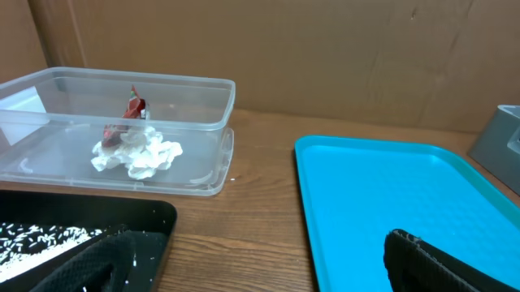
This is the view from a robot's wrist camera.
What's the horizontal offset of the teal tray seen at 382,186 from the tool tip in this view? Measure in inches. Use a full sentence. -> The sideways correction needed to align the end effector with the teal tray seen at 382,186 is 7.4 inches to the right.
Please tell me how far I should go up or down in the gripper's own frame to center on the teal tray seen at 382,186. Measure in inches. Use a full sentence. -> The up/down offset of the teal tray seen at 382,186 from the tool axis, in the gripper frame, is 6.4 inches down.
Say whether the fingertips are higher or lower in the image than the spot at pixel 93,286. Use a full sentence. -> In the image, the fingertips appear higher than the spot at pixel 93,286.
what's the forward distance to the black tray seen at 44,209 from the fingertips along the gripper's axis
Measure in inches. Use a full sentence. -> Along where the gripper points, the separation between its tips and the black tray seen at 44,209 is 6.2 inches.
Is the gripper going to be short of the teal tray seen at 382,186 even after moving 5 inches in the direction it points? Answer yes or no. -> yes
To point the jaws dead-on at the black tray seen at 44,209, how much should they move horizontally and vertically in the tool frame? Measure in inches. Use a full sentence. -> The sideways and vertical offset from the gripper's axis to the black tray seen at 44,209 is 9.4 inches to the left and 4.6 inches down.
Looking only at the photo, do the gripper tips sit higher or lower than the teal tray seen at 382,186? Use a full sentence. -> The gripper tips are lower in the photo.
